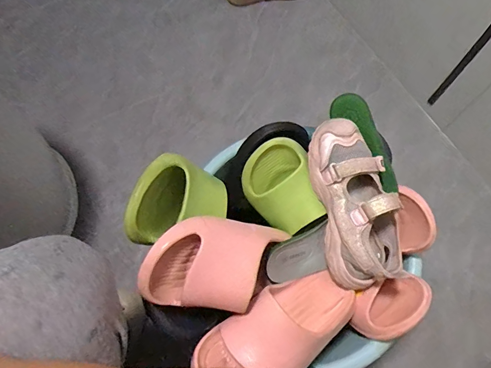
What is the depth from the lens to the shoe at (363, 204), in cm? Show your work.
Edge pixels: (340, 118), (370, 286)
Actual size parallel to the image plane: about 23.2 cm
Apparent size = sqrt((370 - 340)^2 + (286 - 118)^2) = 171 px
Focal length: about 360 px
Depth = focal length * actual size / apparent size = 360 * 23.2 / 171 = 48.8 cm
